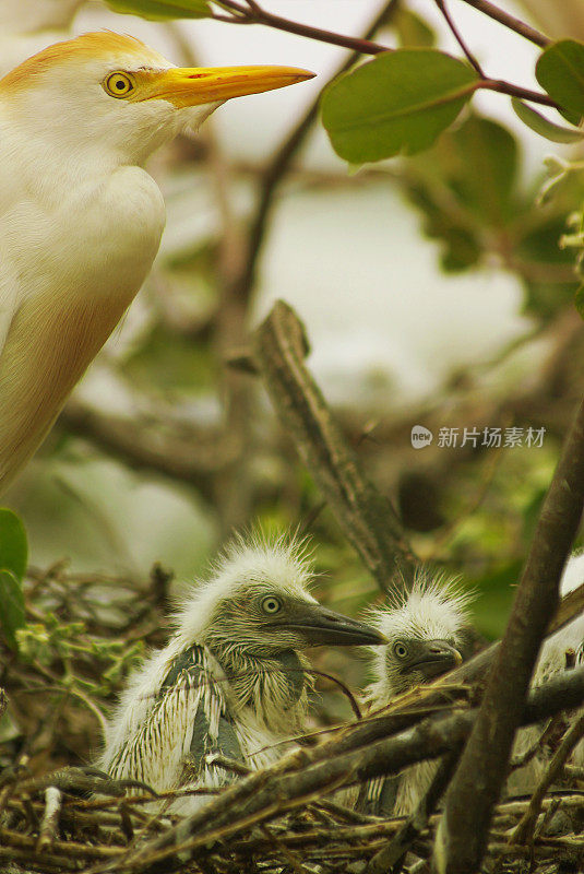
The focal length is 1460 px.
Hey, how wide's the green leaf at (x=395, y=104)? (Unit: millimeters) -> 30 mm
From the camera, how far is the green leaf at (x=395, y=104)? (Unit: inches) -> Approximately 17.1 in.
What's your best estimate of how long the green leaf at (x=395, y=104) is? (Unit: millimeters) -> close to 47 mm
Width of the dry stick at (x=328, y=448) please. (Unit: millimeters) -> Probably around 19 mm.
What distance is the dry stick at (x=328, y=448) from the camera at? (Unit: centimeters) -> Somewhere near 59.8 cm.
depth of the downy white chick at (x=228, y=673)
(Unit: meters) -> Its depth is about 0.534 m.
